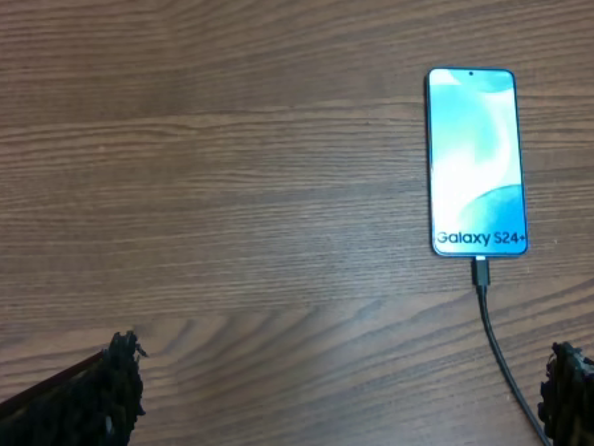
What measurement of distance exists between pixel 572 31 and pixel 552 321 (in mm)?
258

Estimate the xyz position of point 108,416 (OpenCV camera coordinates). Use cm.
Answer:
(-3.7, 3.8, 8.9)

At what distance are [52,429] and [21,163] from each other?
34.4cm

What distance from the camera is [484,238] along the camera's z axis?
0.319 metres

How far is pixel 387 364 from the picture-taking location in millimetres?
315

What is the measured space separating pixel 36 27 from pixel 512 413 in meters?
0.491

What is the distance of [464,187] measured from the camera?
328 millimetres

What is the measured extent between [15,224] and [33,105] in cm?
9.8

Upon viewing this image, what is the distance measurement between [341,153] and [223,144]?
9.5 centimetres

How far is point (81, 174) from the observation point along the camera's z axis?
357 millimetres

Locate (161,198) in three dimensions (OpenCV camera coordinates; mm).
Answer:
(-104, -19, 349)

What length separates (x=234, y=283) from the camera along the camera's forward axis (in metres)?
0.333

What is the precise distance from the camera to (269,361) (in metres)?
0.321

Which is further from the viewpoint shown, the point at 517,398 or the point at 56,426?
the point at 517,398

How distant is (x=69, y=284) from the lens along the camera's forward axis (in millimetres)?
341

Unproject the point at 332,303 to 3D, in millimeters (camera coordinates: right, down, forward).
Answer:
(27, 60, 325)

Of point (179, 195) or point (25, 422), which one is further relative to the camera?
point (179, 195)

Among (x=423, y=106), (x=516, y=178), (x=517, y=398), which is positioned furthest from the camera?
(x=423, y=106)

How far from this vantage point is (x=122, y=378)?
3.73 inches

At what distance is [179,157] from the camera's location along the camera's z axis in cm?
35.4

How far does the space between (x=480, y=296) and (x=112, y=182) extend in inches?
11.77

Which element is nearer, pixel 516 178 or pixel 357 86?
pixel 516 178

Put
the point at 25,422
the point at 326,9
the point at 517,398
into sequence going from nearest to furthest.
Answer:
the point at 25,422 < the point at 517,398 < the point at 326,9
